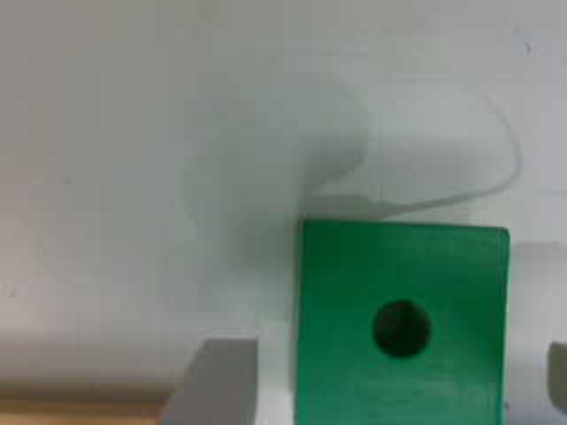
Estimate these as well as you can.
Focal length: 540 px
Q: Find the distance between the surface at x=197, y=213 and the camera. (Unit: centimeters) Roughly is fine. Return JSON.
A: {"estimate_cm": 18}
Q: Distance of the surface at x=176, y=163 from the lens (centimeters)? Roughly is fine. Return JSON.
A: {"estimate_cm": 18}
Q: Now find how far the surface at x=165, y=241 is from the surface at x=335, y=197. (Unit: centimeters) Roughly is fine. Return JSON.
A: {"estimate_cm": 6}
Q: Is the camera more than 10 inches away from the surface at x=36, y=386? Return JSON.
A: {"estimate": false}
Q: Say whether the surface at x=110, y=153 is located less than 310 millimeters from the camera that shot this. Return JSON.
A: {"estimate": true}
